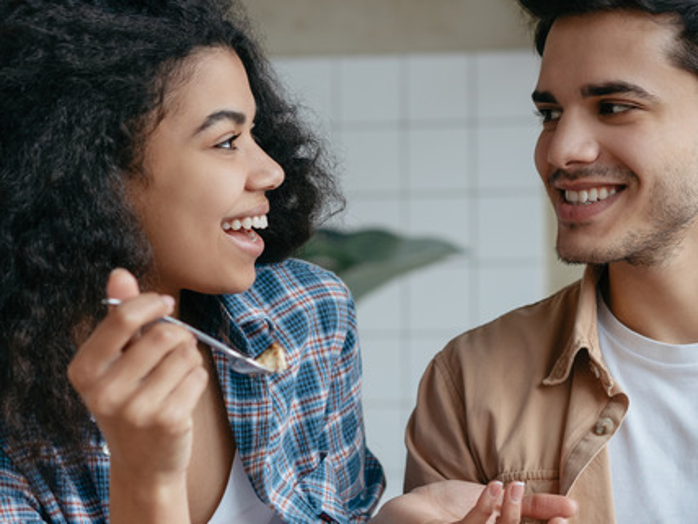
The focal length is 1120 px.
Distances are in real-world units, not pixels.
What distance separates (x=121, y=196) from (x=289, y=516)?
18.9 inches

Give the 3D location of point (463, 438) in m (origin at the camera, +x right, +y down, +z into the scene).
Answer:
(0.17, 0.25, 1.61)

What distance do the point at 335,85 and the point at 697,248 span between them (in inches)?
74.2

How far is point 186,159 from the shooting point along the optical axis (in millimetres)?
1421

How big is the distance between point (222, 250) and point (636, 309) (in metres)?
0.60

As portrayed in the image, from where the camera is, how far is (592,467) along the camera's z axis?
4.91ft

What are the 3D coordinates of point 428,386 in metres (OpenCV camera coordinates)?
(0.12, 0.19, 1.67)

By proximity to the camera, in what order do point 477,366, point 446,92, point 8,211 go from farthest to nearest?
point 446,92, point 477,366, point 8,211

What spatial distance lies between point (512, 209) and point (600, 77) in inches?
67.3

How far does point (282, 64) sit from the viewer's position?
10.9ft

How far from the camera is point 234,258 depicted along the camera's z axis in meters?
1.45

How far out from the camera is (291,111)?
1783 mm

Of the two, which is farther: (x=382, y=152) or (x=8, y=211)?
(x=382, y=152)

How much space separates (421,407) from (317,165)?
1.45 feet

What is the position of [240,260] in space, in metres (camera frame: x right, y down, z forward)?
(-0.14, 0.00, 1.46)

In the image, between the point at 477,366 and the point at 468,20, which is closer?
the point at 477,366

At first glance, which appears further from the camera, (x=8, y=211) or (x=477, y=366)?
(x=477, y=366)

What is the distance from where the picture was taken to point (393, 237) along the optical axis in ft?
10.8

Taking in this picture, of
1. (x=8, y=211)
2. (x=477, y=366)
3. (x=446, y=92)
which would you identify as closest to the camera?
(x=8, y=211)

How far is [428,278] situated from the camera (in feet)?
10.8

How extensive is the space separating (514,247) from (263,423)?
1796 millimetres

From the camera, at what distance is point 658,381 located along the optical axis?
1547 mm

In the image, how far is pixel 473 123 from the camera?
3.23m
